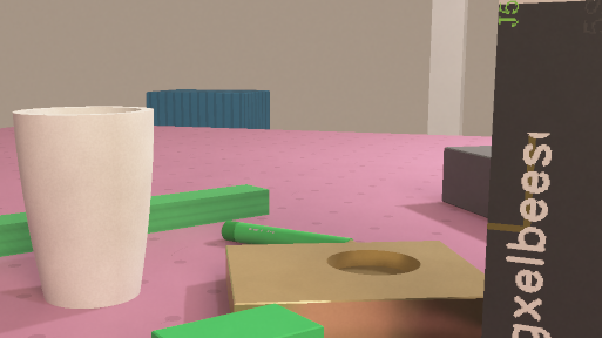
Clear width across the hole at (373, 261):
3.6 centimetres
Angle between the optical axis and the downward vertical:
82°
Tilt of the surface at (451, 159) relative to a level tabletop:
90°
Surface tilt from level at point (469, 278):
0°
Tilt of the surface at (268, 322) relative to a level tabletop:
0°
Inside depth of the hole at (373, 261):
0.7 centimetres
